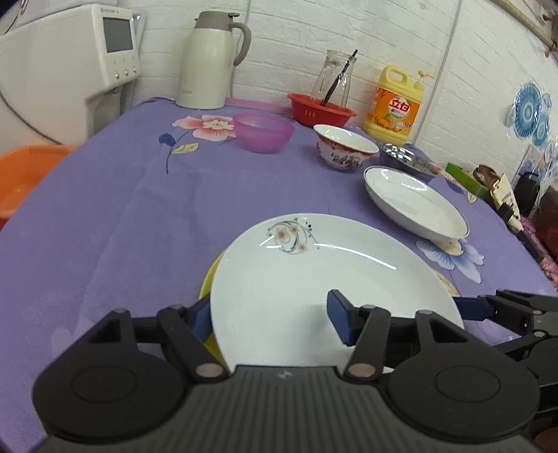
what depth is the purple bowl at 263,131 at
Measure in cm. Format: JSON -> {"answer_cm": 35.7}
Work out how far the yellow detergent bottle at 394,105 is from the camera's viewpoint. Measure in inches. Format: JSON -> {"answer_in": 25.5}
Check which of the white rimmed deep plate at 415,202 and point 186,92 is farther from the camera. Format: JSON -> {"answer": "point 186,92"}
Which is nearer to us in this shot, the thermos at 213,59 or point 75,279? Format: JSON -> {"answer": "point 75,279"}
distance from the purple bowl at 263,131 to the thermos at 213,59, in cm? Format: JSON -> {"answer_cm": 32.1}
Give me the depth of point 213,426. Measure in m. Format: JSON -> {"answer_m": 0.040}
